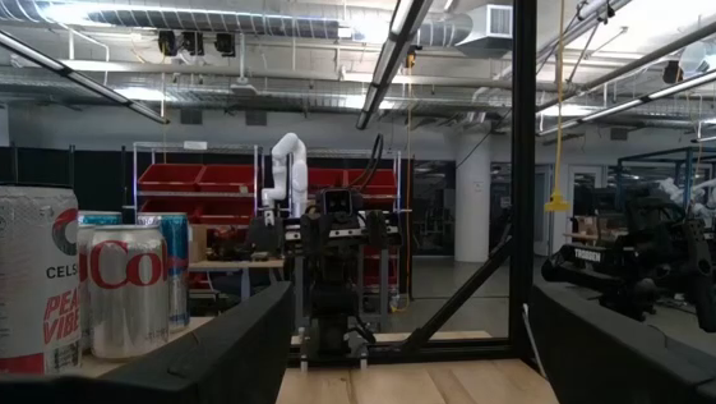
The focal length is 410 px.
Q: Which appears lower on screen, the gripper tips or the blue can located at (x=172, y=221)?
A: the gripper tips
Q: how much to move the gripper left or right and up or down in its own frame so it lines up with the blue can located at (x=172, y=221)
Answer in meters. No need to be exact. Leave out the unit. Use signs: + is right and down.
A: (-0.25, 0.09)
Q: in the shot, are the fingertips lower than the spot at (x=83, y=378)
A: no
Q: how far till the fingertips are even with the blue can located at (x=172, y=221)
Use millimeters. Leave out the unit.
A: 340
